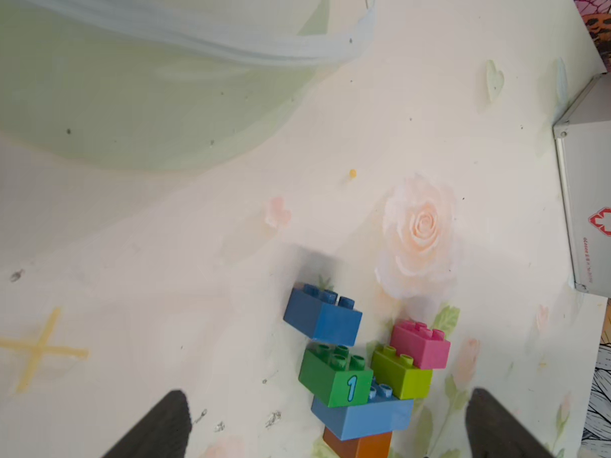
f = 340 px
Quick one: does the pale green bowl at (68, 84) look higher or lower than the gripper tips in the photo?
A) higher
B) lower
A) higher
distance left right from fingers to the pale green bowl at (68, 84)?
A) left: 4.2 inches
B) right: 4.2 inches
A) left: 4.2 inches
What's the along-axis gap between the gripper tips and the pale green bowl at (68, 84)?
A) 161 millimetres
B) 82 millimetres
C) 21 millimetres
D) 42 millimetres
B) 82 millimetres
